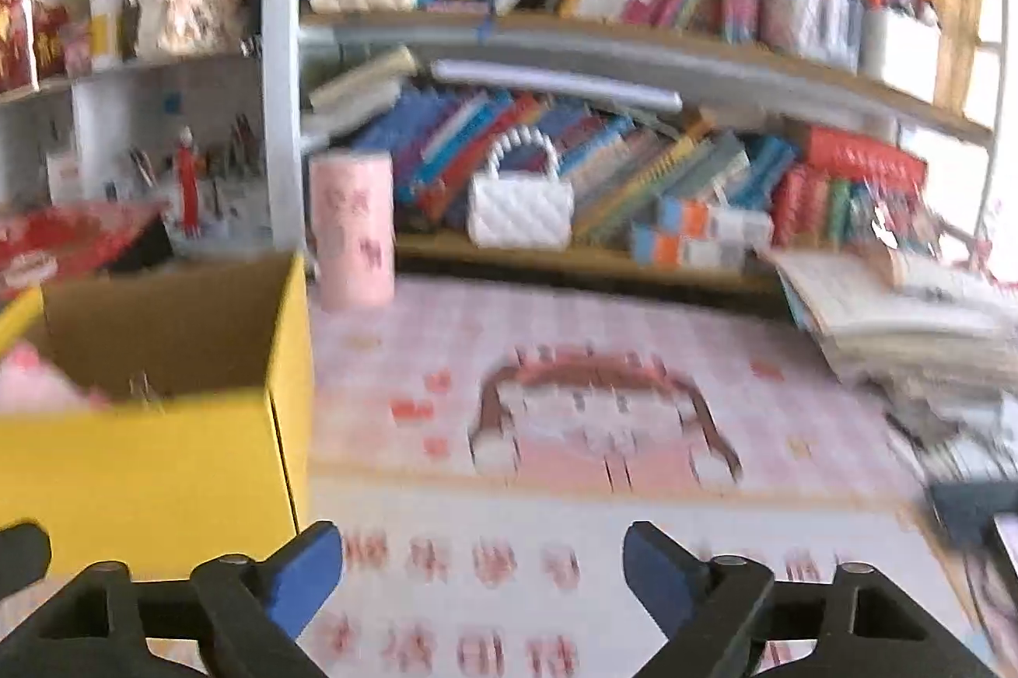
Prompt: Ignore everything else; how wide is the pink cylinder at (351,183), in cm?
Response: It's about 8.6 cm across.

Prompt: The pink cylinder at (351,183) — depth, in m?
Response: The pink cylinder at (351,183) sits about 0.546 m away.

